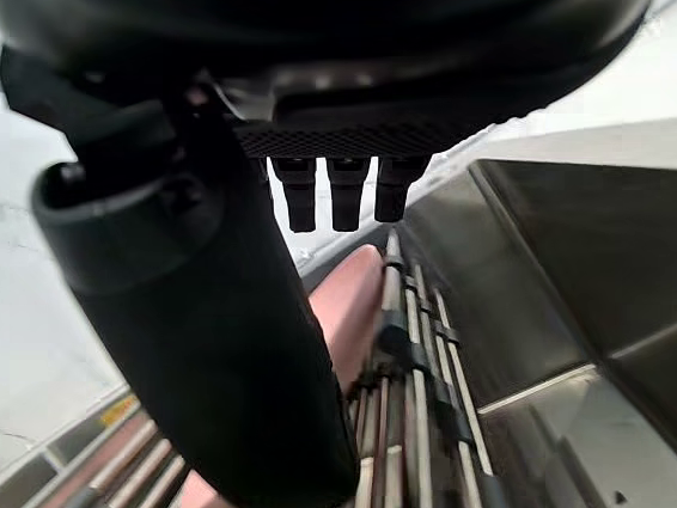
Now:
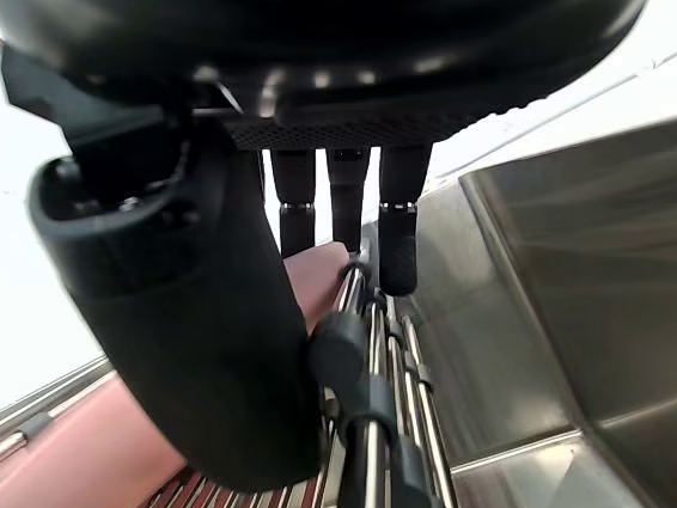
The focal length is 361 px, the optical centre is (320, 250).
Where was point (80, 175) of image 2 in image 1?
on the gripper
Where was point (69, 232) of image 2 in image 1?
on the gripper
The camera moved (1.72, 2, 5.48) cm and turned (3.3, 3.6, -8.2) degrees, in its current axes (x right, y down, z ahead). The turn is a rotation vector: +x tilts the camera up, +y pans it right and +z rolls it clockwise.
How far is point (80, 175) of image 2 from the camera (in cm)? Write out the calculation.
Same point in image 1: it moves with the camera, so can't triangulate
Estimated depth: about 4.9 cm
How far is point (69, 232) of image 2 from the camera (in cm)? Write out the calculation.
Same point in image 1: it moves with the camera, so can't triangulate
Estimated depth: about 4.3 cm
